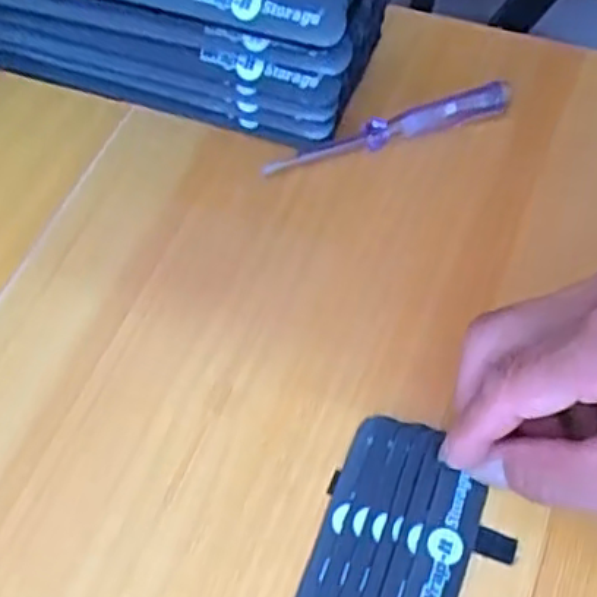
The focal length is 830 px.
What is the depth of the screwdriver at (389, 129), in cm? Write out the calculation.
Edge pixels: (263, 171), (509, 93)
True size parallel to the image plane ~ 12.0 cm
Size in pixels = sqrt((509 - 263)**2 + (171 - 93)**2) = 258 px
Depth = focal length * true size / size in pixels = 830 * 12.0 / 258 = 38.6 cm
